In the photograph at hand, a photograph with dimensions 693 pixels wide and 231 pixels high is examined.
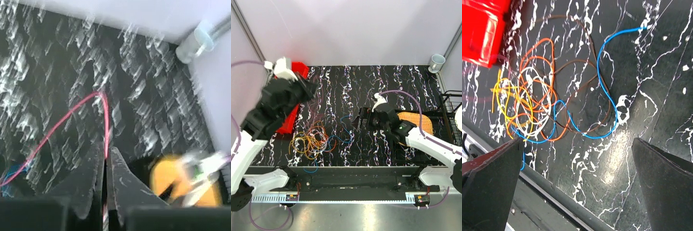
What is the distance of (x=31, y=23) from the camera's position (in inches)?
27.90

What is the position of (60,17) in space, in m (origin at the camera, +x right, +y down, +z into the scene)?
(-0.141, -0.250, 0.769)

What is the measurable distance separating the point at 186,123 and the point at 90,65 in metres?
0.328

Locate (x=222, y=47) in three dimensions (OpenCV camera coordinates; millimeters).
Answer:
(342, -220, 973)

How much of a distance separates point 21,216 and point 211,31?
3.454ft

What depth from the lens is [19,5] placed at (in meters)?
0.709

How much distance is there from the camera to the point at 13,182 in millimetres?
543

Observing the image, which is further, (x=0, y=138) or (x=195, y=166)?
(x=0, y=138)

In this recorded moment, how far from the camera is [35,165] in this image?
0.579 m

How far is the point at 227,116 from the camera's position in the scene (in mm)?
944

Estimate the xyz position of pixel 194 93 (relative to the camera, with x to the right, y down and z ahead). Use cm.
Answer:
(24.8, -6.9, 96.1)

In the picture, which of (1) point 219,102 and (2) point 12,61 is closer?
(2) point 12,61

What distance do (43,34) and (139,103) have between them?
29.7 centimetres

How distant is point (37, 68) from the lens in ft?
2.198

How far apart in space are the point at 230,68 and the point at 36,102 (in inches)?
24.41

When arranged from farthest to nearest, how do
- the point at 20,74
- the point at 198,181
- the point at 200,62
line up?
1. the point at 200,62
2. the point at 20,74
3. the point at 198,181

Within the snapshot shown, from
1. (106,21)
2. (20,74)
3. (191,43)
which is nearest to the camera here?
(20,74)

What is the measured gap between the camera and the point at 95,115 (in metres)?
0.707

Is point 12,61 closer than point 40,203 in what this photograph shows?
No

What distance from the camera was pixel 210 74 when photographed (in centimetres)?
100.3

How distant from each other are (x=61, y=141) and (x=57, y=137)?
0.034 ft

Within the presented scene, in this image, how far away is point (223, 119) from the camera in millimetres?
954

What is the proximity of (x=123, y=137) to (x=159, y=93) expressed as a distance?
212mm
